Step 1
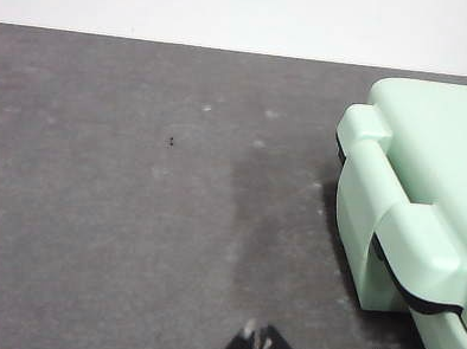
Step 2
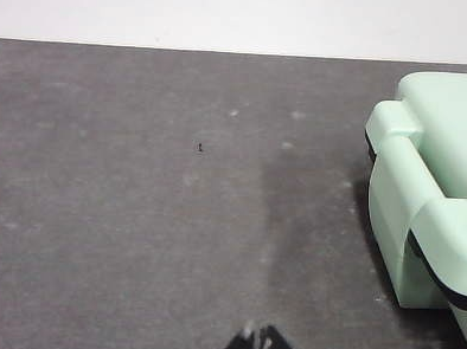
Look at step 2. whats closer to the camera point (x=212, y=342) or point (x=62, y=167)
point (x=212, y=342)
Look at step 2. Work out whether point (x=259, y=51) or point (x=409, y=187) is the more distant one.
point (x=259, y=51)
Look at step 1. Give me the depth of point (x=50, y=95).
about 20.3 inches
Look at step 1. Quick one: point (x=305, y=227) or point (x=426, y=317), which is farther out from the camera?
point (x=305, y=227)
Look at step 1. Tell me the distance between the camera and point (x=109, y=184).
about 15.3 inches
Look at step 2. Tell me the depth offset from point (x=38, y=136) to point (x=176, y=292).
about -6.5 inches
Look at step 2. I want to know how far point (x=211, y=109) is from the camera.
about 21.2 inches
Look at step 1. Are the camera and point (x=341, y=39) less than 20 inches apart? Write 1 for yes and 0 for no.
0
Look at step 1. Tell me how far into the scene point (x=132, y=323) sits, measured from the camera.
about 10.8 inches
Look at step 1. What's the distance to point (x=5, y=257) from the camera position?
about 12.2 inches
